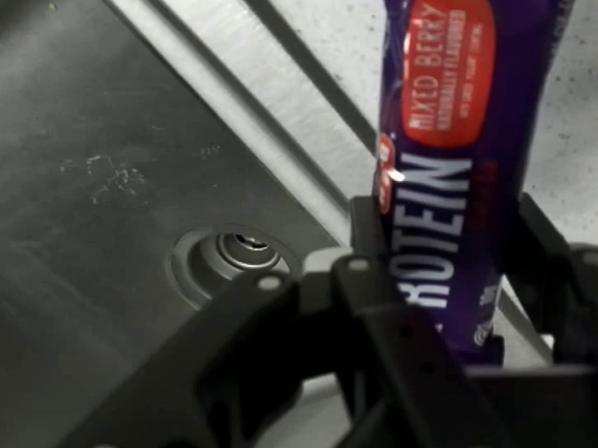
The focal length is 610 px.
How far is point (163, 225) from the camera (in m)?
0.468
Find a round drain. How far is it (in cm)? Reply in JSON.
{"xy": [215, 254], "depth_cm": 51.8}
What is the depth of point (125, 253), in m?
0.489
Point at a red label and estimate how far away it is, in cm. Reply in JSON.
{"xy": [448, 48], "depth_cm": 12.3}
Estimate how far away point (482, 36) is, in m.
0.121
